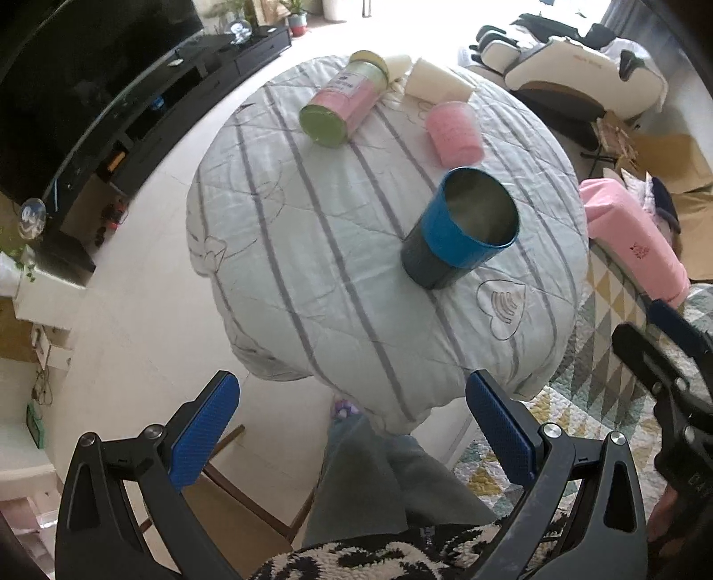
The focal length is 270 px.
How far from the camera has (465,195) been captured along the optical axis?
0.604 ft

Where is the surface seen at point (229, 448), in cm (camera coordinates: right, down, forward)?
(-47.4, 60.4, 87.7)

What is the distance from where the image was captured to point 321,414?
913 millimetres

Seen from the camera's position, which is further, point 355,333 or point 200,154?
point 200,154

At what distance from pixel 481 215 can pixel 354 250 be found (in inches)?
5.08

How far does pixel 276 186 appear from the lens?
11.50 inches

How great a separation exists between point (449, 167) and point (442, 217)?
0.175 meters

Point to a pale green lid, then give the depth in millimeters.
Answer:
(369,60), 272 millimeters

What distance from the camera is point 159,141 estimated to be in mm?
1078

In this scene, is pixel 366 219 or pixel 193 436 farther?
pixel 366 219

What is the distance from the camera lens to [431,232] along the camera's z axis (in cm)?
19.1

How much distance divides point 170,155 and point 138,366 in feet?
3.831

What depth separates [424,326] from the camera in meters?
0.253

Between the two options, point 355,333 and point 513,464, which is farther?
point 355,333

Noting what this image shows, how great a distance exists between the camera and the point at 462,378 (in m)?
0.244

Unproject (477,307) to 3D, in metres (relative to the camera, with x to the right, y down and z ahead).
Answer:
(0.129, 0.013, 0.256)

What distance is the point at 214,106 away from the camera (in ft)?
4.167

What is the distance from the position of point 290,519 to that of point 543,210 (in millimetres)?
1251
